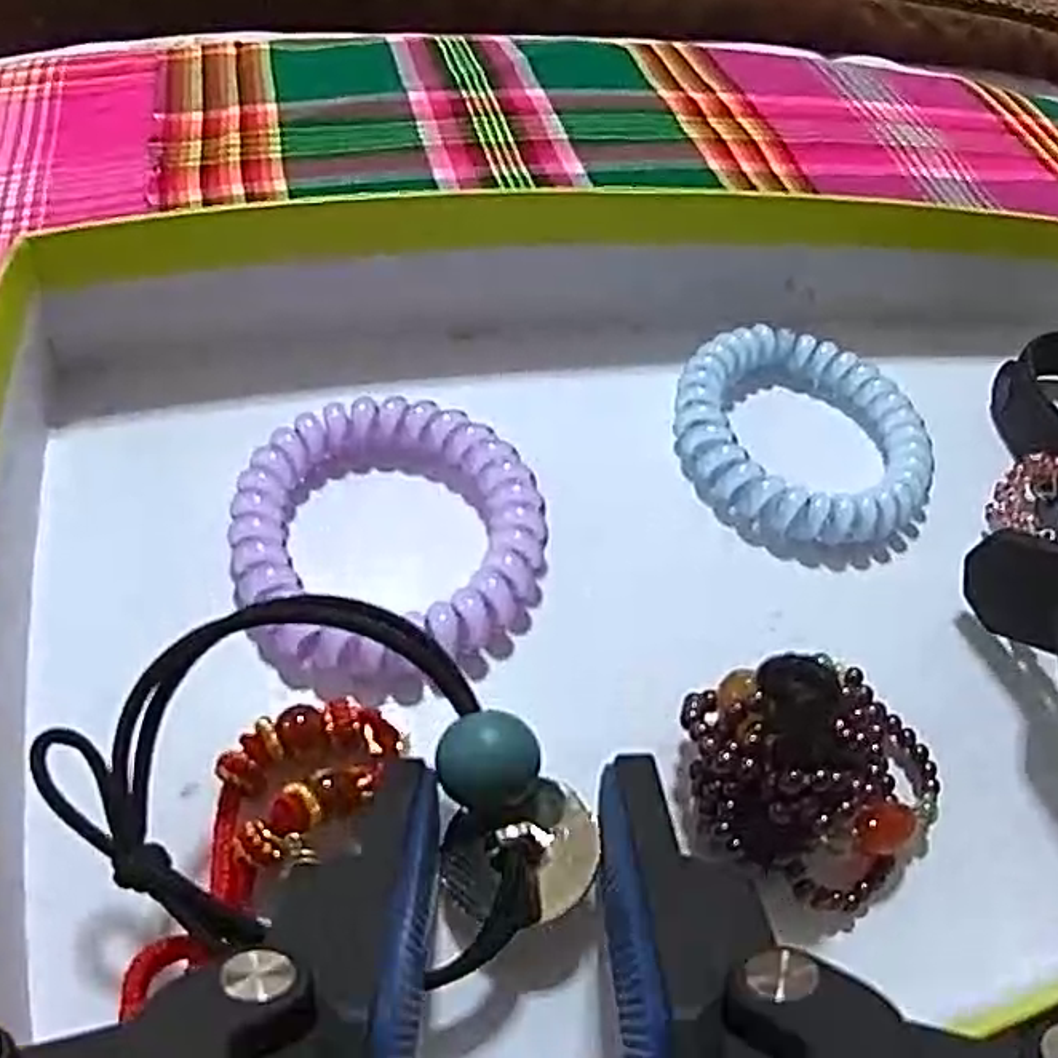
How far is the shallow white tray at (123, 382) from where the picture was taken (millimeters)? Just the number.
171
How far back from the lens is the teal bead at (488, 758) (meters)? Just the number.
0.12
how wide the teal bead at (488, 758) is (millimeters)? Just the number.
13
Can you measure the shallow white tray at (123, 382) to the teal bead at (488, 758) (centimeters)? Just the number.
10
